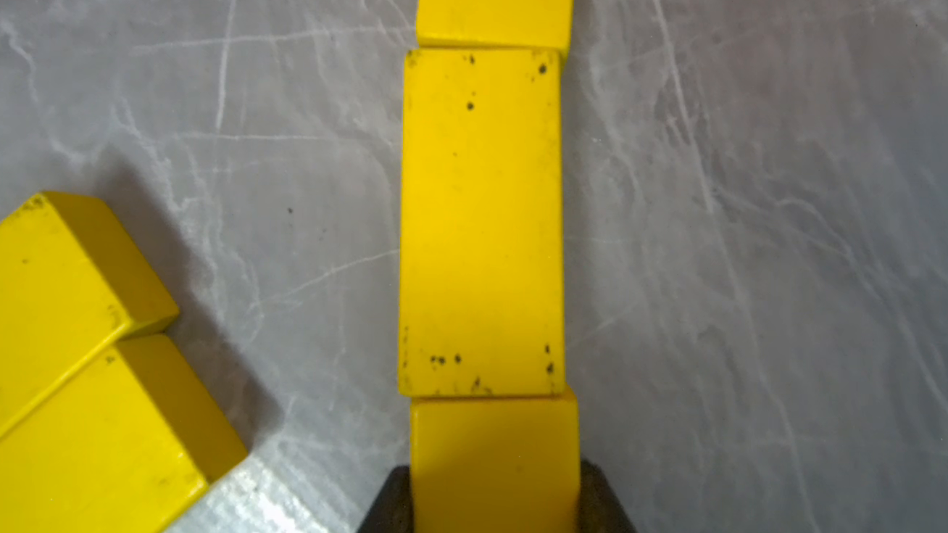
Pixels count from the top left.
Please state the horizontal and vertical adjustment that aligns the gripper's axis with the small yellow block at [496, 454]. left by 0.0 in / up by 0.5 in
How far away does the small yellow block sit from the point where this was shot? 3.4 in
